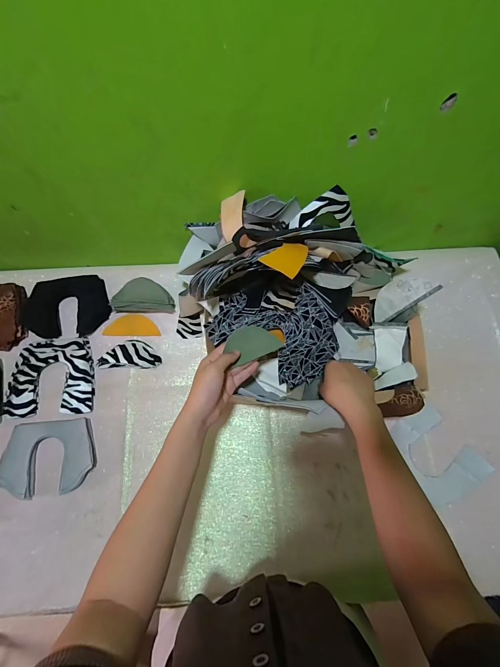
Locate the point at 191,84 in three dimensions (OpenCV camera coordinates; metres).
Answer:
(-0.077, -0.325, 0.379)

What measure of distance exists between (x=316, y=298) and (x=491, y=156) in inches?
13.17

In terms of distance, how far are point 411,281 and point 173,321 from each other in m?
0.438

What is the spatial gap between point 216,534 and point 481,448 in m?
0.464

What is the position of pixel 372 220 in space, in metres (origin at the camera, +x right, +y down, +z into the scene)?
(0.237, -0.220, 0.569)

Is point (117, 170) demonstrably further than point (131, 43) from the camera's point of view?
Yes

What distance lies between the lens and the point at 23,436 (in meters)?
0.514

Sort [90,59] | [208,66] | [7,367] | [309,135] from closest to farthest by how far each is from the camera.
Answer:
[90,59]
[208,66]
[309,135]
[7,367]

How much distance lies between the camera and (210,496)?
1.612 feet

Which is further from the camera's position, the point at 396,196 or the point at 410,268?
the point at 410,268

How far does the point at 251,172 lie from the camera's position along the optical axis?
1.557 feet

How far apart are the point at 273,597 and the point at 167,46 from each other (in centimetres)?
62.8

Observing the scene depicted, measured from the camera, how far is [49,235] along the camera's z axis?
0.554 m

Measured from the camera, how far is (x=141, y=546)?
30.0 cm

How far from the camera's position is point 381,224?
57.7 cm

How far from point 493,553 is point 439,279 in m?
0.465

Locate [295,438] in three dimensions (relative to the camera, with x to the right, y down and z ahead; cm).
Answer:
(7.9, 18.5, 51.9)

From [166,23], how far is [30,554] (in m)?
0.754

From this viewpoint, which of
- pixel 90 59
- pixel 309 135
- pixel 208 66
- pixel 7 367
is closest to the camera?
pixel 90 59

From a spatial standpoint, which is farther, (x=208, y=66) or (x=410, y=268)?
(x=410, y=268)

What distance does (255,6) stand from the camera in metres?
0.340

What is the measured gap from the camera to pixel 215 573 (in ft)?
1.483

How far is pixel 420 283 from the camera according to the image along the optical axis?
0.471 metres
